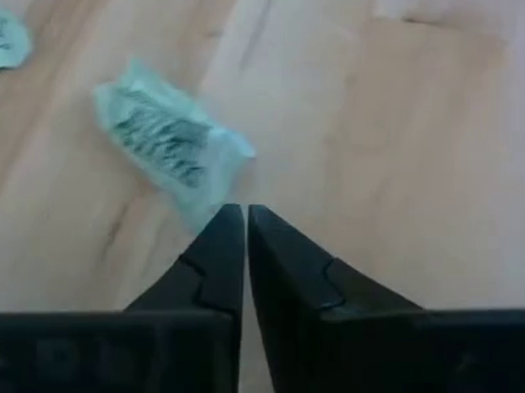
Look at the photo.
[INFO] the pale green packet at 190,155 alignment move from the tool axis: left by 1.7 cm / up by 1.4 cm
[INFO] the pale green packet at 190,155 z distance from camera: 11.8 cm
